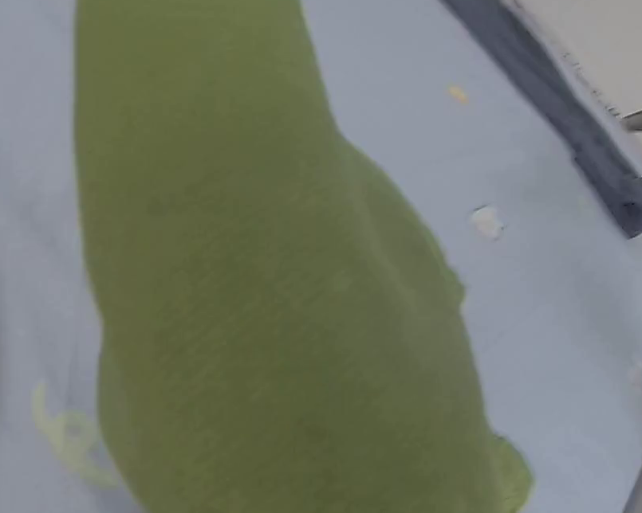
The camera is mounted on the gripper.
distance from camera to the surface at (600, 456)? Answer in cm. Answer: ~31.5cm
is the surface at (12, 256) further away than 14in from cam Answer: no
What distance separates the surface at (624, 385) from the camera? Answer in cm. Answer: ~37.8cm
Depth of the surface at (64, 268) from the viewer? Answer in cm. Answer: ~18.8cm
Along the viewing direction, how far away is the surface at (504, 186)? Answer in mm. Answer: ~422mm
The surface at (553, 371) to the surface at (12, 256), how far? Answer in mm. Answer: ~397mm
